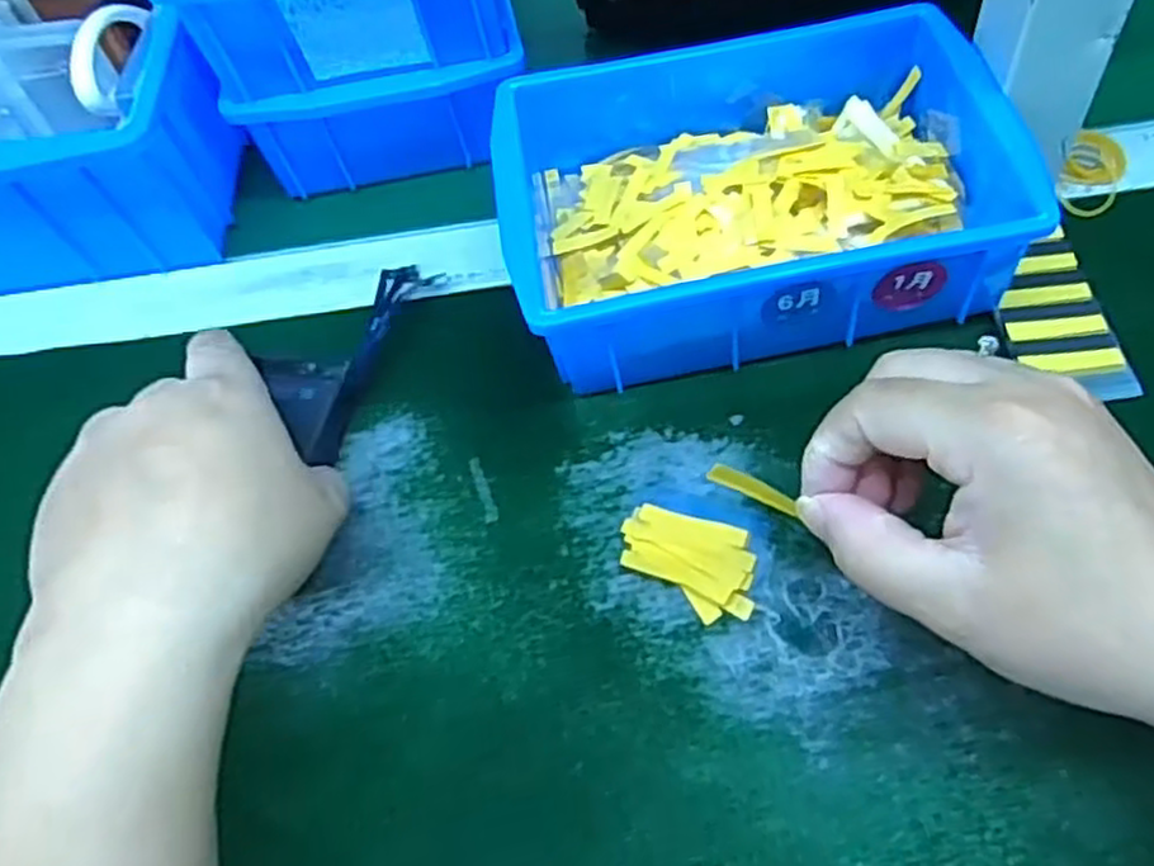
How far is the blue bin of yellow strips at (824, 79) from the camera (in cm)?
37.8
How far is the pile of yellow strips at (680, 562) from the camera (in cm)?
31.1
